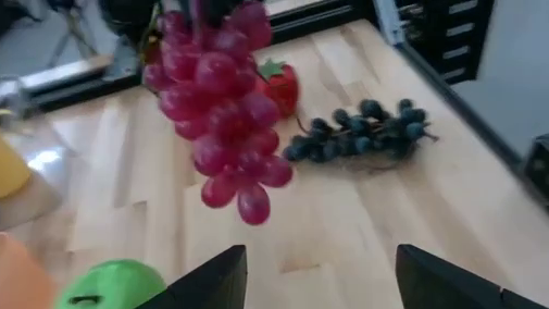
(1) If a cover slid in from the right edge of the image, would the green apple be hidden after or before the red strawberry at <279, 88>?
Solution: after
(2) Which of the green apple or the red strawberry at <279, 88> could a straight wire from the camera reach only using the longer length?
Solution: the red strawberry
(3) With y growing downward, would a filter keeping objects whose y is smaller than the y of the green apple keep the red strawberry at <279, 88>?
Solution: yes
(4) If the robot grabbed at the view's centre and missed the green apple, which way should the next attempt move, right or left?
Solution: left
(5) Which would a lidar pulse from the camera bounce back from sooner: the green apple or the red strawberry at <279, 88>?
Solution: the green apple
